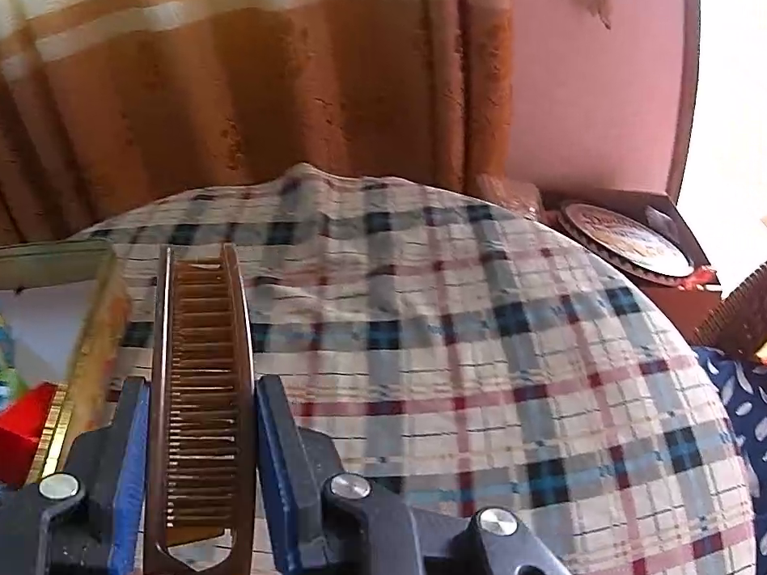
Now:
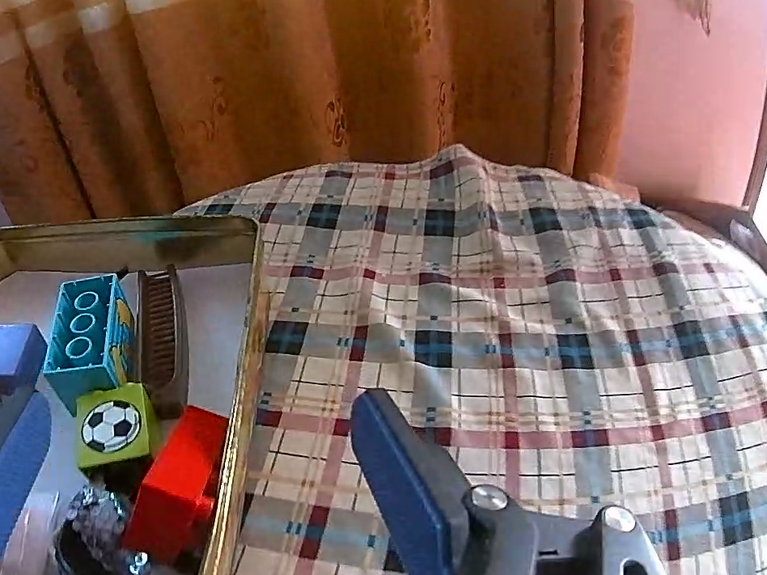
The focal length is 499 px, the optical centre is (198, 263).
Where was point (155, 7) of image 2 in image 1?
[65, 55]
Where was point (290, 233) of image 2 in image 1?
[152, 250]
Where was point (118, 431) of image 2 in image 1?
out of view
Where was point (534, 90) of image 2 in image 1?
[417, 102]
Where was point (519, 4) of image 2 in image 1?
[396, 24]
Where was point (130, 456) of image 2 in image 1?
out of view
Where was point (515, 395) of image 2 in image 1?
[318, 372]
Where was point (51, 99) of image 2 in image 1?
out of view
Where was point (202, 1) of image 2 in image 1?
[106, 46]
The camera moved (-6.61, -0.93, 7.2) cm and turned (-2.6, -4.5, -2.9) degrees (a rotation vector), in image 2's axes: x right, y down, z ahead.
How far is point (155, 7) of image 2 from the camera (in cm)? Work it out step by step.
In image 1: (65, 55)
Lens distortion: too large to triangulate
Estimated depth ~ 53.7 cm
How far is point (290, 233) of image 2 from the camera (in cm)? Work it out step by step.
In image 1: (152, 250)
Lens distortion: small
Without the rotation = (152, 250) rotated by (2.6, 4.5, 2.9) degrees = (193, 226)
Disparity in x = 193 - 290 = -97 px
Pixels from centre = 193 - 198 = -5 px
Depth = (focal length * move right - pixels from centre * move ahead) / disparity = (499 * (-6.61) - (-5) * 7.2) / (-97) = (-3298.39 - (-36)) / (-97) = -3262.39 / (-97) = 33.6 cm
